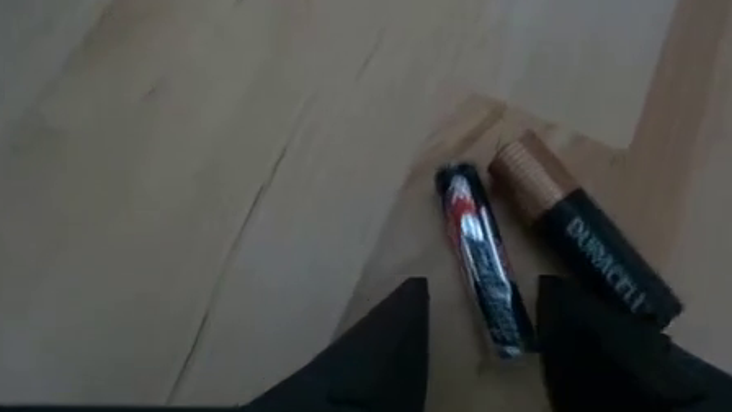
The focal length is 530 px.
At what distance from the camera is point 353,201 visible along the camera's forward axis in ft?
0.40

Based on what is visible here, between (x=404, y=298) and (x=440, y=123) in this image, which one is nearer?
(x=404, y=298)

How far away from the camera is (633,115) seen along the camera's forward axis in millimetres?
123

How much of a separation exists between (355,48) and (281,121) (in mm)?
27

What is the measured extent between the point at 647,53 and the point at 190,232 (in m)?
0.12

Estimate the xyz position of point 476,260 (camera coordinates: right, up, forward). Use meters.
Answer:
(0.023, -0.011, 0.110)

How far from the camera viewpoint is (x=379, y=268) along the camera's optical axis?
11.6 centimetres

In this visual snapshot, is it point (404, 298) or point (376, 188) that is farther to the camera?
point (376, 188)

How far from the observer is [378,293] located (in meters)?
0.11

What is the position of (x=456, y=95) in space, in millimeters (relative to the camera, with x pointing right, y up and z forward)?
(22, 27, 128)

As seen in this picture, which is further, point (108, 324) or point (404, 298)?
point (108, 324)

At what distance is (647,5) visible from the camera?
0.13 metres

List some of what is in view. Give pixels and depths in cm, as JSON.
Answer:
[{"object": "thicker copper-topped black battery", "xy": [585, 249], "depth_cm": 10.4}, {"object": "slim black-and-silver battery", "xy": [482, 259], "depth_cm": 11.0}]

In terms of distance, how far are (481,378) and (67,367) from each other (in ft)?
0.28

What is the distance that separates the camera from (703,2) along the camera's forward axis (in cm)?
13.2

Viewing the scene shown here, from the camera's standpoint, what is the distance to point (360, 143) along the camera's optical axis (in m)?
0.13

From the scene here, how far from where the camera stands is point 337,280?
11.6 centimetres

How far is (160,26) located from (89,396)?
3.48 inches
